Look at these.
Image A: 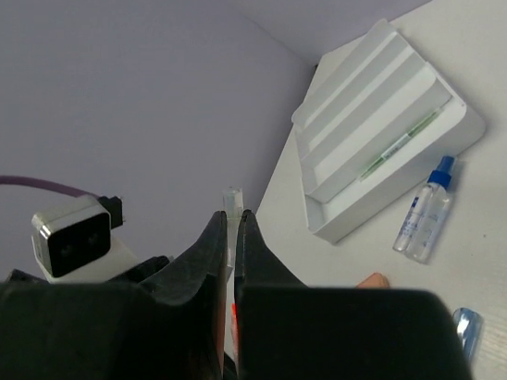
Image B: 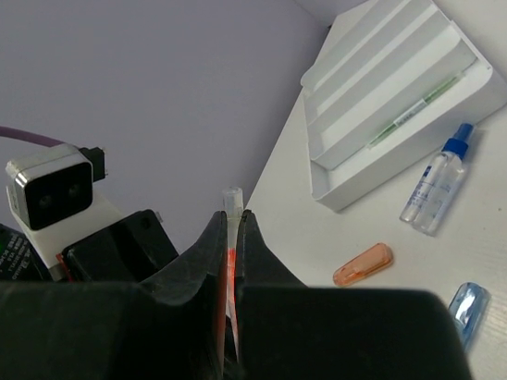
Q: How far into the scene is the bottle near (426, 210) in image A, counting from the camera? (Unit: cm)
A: 40.8 cm
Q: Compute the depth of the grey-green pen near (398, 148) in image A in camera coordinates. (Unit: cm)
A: 52.0 cm
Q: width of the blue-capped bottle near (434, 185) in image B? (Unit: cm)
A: 4.1 cm
